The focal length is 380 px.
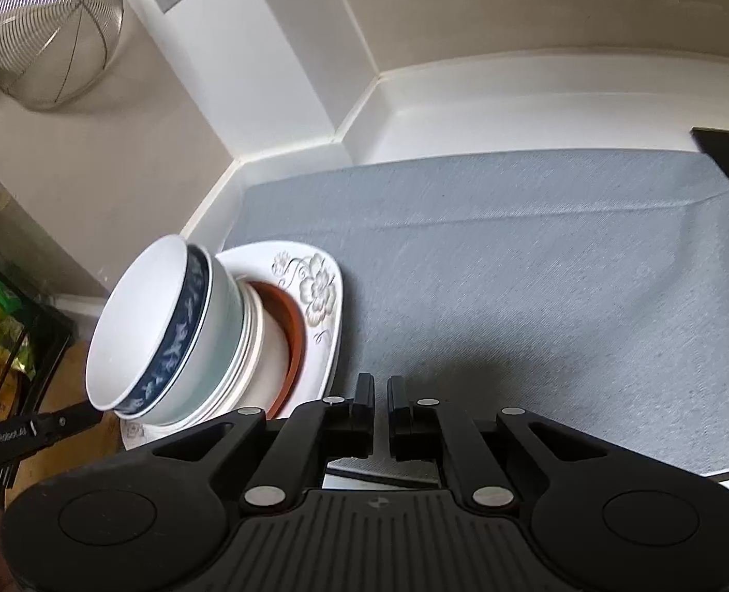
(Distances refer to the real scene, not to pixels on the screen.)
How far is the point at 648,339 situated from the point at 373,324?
18.9 centimetres

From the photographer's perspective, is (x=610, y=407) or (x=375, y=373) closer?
(x=610, y=407)

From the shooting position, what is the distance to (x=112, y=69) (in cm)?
27.7

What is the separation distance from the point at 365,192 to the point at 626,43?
357mm

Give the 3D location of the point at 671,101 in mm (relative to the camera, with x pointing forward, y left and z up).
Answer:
(299, -350, 224)

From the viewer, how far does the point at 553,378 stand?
20.4 cm

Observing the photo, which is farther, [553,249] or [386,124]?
[386,124]

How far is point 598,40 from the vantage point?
31.0 centimetres

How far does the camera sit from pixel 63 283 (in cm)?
37.5

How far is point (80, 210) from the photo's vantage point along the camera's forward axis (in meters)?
0.28

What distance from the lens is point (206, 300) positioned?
0.557 ft

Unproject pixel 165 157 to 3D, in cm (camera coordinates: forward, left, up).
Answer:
(35.8, 21.4, 14.7)

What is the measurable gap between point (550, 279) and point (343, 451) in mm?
203

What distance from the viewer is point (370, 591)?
0.04m

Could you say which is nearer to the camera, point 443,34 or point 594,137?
point 594,137

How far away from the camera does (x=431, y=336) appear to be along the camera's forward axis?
0.26 meters

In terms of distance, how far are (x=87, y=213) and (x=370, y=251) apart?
10.47 inches

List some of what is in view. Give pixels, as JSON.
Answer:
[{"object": "wire strainer", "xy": [53, 30]}]
